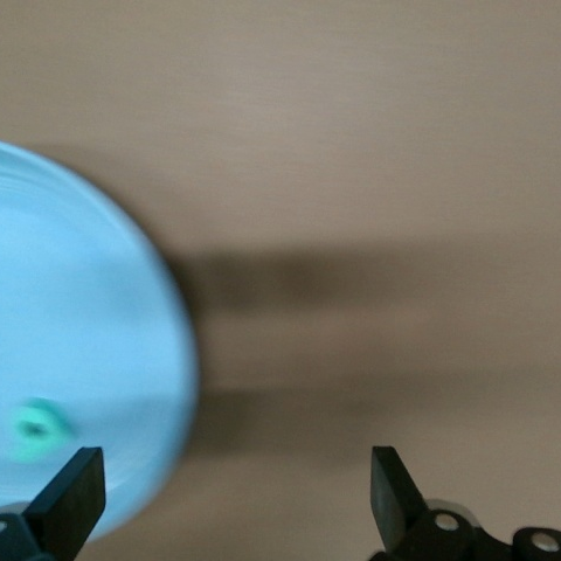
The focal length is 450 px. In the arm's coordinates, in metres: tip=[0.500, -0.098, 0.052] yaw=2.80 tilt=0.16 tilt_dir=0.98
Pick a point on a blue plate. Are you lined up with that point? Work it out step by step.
Blue plate: pixel (42, 338)
Going straight down, the gripper lands at: (251, 383)
Offset right in the image ≈ -0.098 m
Offset up in the image ≈ 0.026 m
Image right, in the arm's axes = (cos(yaw), sin(yaw)) = (cos(2.80), sin(2.80)) = (-0.942, 0.335)
Image up, in the arm's axes = (-sin(yaw), cos(yaw)) = (-0.335, -0.942)
Move = offset right × image right + offset up × image up = -0.098 × (-0.942, 0.335) + 0.026 × (-0.335, -0.942) = (0.084, -0.057) m
Target = tip + move = (0.500, -0.098) + (0.084, -0.057) = (0.584, -0.155) m
Distance to move = √(0.084² + (-0.057)²) = 0.102 m
Lined up (within 0.02 m)? 0.102 ≥ 0.02, so no
